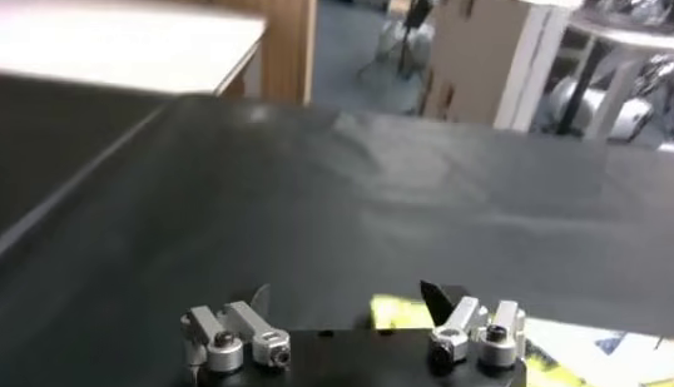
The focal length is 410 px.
Let me know the depth of pixel (0, 213). Answer in millimeters. approximately 281 mm
Is pixel (208, 256) in excess of 150 mm from the lens? Return a boolean. true
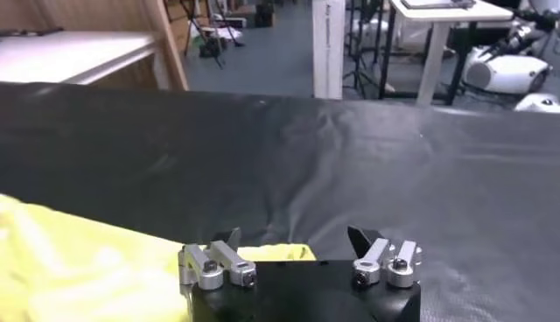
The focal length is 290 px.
Let me know the depth of the shirt at pixel (263, 253). Answer in millimeters. approximately 272 mm
Is pixel (390, 170) in excess of 300 mm from the lens? Return a boolean. true
